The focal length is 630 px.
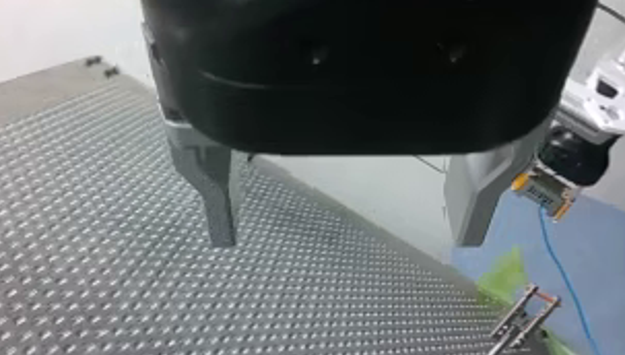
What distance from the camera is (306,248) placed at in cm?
78.7

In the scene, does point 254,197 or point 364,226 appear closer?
point 254,197

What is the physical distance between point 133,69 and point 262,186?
27.66 inches

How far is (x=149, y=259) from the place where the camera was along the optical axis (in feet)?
1.920

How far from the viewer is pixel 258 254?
70.8 cm

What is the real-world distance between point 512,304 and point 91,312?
0.732 m

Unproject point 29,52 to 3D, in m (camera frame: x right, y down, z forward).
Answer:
(-0.659, -0.291, 1.468)

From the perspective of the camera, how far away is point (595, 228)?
1.356 meters

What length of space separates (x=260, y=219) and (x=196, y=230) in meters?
0.125

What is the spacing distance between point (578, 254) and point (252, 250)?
85.1 centimetres

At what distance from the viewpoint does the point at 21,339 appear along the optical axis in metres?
0.424

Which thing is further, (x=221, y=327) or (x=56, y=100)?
(x=56, y=100)

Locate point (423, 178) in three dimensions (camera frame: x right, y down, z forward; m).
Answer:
(0.249, 0.003, 1.411)

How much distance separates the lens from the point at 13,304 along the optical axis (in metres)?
0.448

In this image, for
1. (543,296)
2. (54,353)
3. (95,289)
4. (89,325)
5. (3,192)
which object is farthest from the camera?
(543,296)

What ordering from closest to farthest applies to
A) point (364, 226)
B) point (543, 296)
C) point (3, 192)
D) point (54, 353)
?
1. point (54, 353)
2. point (3, 192)
3. point (543, 296)
4. point (364, 226)

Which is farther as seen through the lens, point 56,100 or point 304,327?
point 56,100

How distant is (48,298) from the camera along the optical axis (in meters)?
0.472

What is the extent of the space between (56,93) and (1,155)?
20.0 centimetres

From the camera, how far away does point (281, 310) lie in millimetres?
630

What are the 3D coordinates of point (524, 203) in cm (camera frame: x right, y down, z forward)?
(45.7, 5.6, 136.3)

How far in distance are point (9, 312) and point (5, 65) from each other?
1224 mm

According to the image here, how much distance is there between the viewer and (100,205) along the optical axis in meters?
0.619
